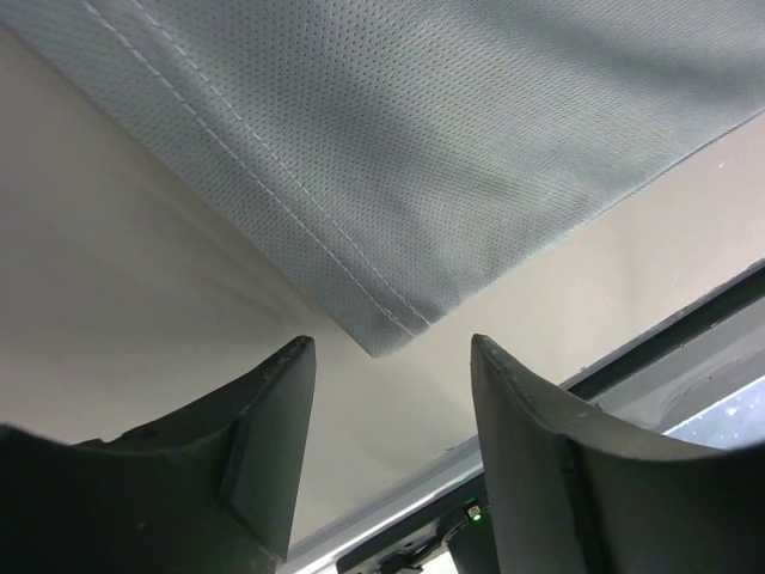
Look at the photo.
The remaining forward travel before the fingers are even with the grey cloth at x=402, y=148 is 0.024 m.
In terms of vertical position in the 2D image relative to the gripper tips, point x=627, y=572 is further down.
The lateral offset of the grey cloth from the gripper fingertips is 0.002 m right.
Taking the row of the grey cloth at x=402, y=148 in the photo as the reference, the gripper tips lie below it.
